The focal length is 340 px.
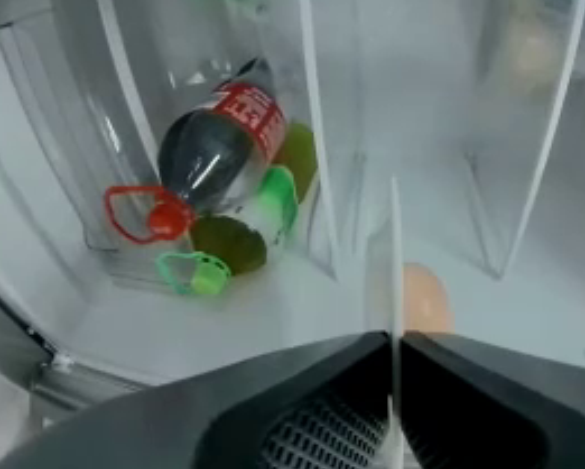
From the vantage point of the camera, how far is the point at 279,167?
417 mm

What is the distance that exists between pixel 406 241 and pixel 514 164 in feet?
0.854

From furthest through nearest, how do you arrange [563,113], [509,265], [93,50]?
1. [563,113]
2. [509,265]
3. [93,50]

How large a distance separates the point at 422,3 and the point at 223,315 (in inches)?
19.25

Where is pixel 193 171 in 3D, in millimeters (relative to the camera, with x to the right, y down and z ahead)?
(-87, -53, 301)

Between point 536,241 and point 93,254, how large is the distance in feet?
1.906

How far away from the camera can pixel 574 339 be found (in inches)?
10.95

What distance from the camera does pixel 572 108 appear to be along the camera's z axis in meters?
0.392

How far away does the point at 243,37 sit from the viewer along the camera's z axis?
1.536ft

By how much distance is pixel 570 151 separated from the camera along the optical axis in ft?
1.430

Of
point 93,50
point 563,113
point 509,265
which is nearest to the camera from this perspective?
point 93,50

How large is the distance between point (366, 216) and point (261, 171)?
181mm

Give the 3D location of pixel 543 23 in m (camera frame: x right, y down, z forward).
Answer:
(0.269, -0.232, 0.257)

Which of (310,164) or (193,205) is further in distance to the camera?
(310,164)

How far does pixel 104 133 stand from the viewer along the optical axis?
12.49 inches

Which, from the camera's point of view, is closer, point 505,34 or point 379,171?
point 505,34

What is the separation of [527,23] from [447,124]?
0.785ft

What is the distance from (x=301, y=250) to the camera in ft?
1.484

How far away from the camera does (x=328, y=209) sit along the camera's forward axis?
13.04 inches

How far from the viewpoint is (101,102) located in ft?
0.988

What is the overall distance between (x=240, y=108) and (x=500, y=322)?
0.355 metres

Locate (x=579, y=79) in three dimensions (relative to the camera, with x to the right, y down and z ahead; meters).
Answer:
(0.431, -0.229, 0.357)

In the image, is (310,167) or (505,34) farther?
(310,167)
